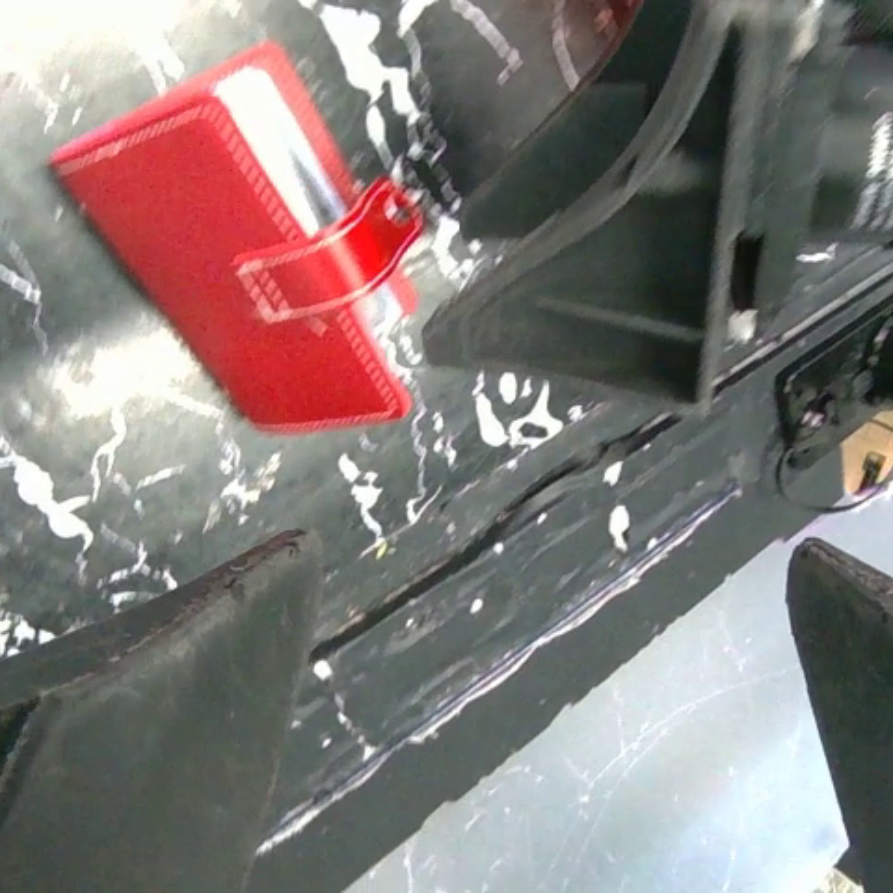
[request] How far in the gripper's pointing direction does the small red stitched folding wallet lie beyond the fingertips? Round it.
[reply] About 11 cm.
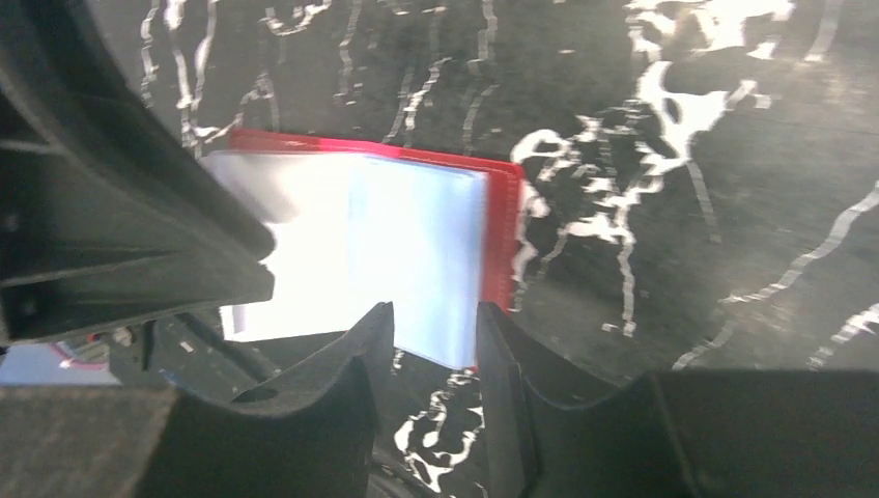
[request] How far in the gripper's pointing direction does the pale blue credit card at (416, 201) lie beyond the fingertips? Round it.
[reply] About 6 cm.
